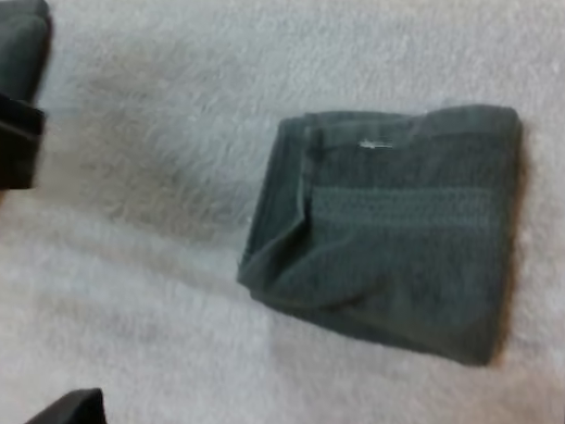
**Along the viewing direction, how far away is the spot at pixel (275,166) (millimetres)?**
462 millimetres

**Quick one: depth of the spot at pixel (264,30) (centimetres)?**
50.5 centimetres

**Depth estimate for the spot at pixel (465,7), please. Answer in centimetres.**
44.7 centimetres

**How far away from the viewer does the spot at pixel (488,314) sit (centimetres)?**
37.6 centimetres

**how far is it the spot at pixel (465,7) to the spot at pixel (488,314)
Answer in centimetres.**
20.8 centimetres

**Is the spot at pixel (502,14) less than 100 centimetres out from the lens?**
yes

